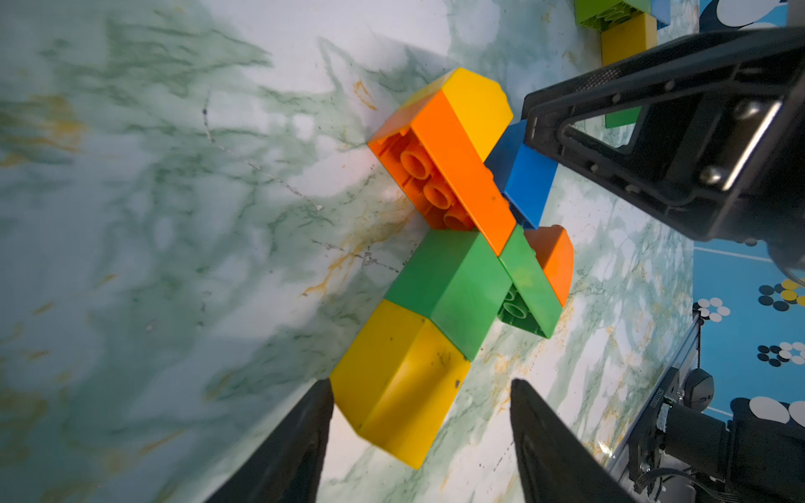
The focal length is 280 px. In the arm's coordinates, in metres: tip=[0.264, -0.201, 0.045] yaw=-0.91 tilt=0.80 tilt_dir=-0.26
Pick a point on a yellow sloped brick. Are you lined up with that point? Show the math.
Yellow sloped brick: at (476, 109)
Where the gripper would land, going straight down: (412, 394)
Offset right in the picture ≈ 0.030 m
Offset up in the picture ≈ 0.097 m
Picture right, in the arm's axes = (cos(yaw), sin(yaw)) = (cos(-0.91), sin(-0.91)) = (0.614, -0.790)
Picture up, in the arm's axes = (-sin(yaw), cos(yaw)) = (0.790, 0.614)
Move = offset right × picture right + offset up × picture up = 0.030 × (0.614, -0.790) + 0.097 × (0.790, 0.614) = (0.095, 0.036) m
Goal = tip + move = (0.264, -0.201) + (0.095, 0.036) = (0.359, -0.165) m
Length of the move = √(0.095² + 0.036²) = 0.102 m
Lined up (within 0.02 m)? 0.102 ≥ 0.02, so no
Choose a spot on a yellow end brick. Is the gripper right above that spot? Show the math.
Yellow end brick: at (401, 382)
Where the gripper would land, going straight down: (412, 394)
Offset right in the picture ≈ -0.005 m
Offset up in the picture ≈ 0.005 m
Picture right, in the arm's axes = (cos(yaw), sin(yaw)) = (cos(-0.91), sin(-0.91)) = (0.614, -0.790)
Picture up, in the arm's axes = (-sin(yaw), cos(yaw)) = (0.790, 0.614)
Move = offset right × picture right + offset up × picture up = -0.005 × (0.614, -0.790) + 0.005 × (0.790, 0.614) = (0.001, 0.007) m
Goal = tip + move = (0.264, -0.201) + (0.001, 0.007) = (0.265, -0.194) m
Length of the move = √(0.001² + 0.007²) = 0.007 m
Lined up (within 0.02 m)? 0.007 < 0.02, so yes
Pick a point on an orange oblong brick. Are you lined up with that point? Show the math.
Orange oblong brick: at (460, 173)
Where the gripper would land, going straight down: (412, 394)
Offset right in the picture ≈ 0.021 m
Offset up in the picture ≈ 0.072 m
Picture right, in the arm's axes = (cos(yaw), sin(yaw)) = (cos(-0.91), sin(-0.91)) = (0.614, -0.790)
Picture up, in the arm's axes = (-sin(yaw), cos(yaw)) = (0.790, 0.614)
Move = offset right × picture right + offset up × picture up = 0.021 × (0.614, -0.790) + 0.072 × (0.790, 0.614) = (0.070, 0.028) m
Goal = tip + move = (0.264, -0.201) + (0.070, 0.028) = (0.334, -0.173) m
Length of the move = √(0.070² + 0.028²) = 0.075 m
Lined up (within 0.02 m)? 0.075 ≥ 0.02, so no
